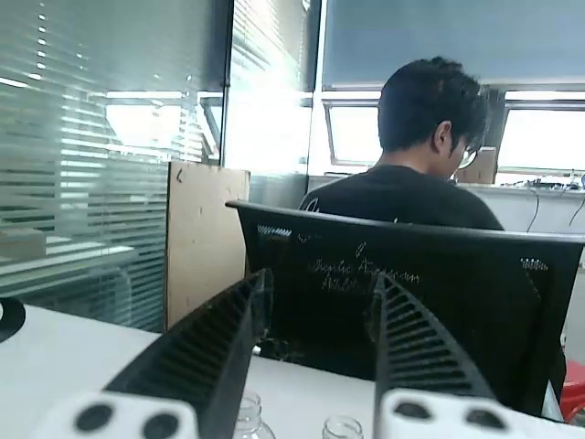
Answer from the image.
What is the distance between point (202,176) and point (96,297), measured point to point, in cm? -> Somewhere around 42 centimeters.
Range to point (369,208), in cm? -> I'd estimate 73 centimeters.
camera to point (152,273) distance pls
Report lengths in cm. -> I'd say 117 centimeters.
distance from point (268,187) to point (152,273), in cm? -> I get 65 centimeters.
Depth of point (202,176) minus depth of point (96,297), in cm? -> About 17 centimeters.
Could you work out the distance between point (313,63) and point (369,208), in cm? -> Around 148 centimeters, point to point.
I need to know: is point (313,63) over 82 centimeters from the camera? (yes/no) -> yes
Depth comparison between point (149,216) and point (268,187): which is farther? -> Probably point (268,187).
